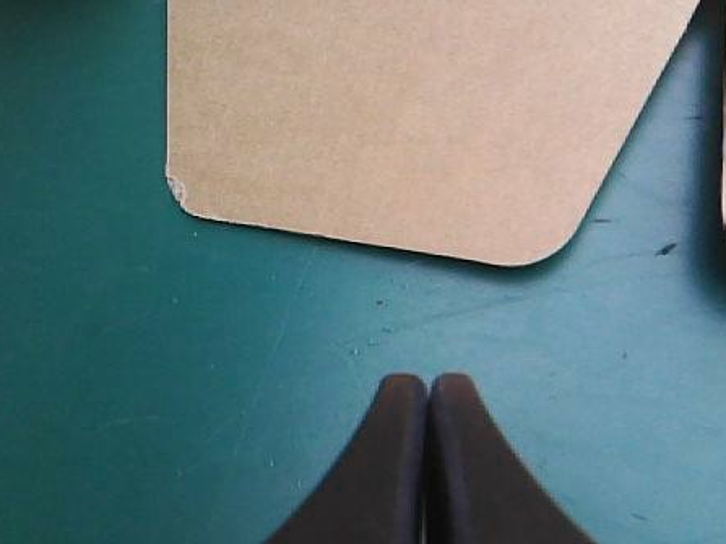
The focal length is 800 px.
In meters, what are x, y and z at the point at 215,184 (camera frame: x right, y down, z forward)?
(-0.043, -0.026, 0.239)

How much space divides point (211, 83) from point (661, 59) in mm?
134

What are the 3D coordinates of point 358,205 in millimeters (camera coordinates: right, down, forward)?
(-1, -19, 229)

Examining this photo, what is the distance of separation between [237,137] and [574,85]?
0.100m

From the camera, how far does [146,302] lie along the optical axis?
0.768 ft

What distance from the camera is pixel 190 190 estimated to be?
240mm

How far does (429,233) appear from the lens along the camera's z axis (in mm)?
222

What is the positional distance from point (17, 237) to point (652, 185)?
7.28 inches

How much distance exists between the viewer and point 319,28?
0.247 meters

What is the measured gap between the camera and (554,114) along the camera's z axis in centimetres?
22.4

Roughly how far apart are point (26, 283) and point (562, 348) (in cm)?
15.4

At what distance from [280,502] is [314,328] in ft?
0.148

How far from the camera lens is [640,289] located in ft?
0.684

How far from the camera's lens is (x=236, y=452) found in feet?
0.713

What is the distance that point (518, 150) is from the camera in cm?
22.3

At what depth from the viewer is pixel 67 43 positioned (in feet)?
0.868

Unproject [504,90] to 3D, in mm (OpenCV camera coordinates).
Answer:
(41, -53, 229)

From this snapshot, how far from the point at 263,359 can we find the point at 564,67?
11.9 centimetres
